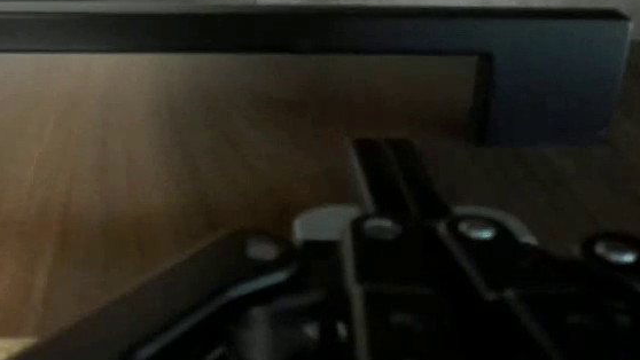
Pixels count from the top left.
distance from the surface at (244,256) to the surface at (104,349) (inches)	1.0
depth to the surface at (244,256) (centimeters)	11.8
